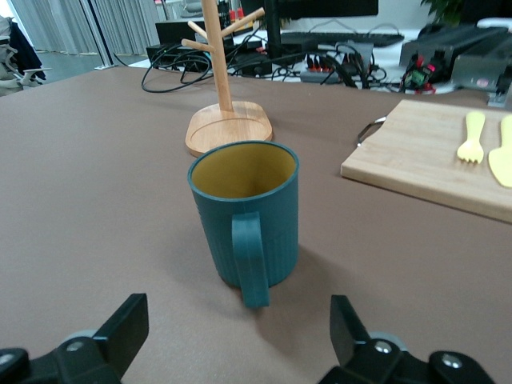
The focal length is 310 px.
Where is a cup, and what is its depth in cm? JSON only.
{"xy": [244, 182], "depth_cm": 27.6}
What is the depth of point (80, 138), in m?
0.566
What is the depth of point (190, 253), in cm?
29.7
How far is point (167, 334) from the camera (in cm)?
23.0
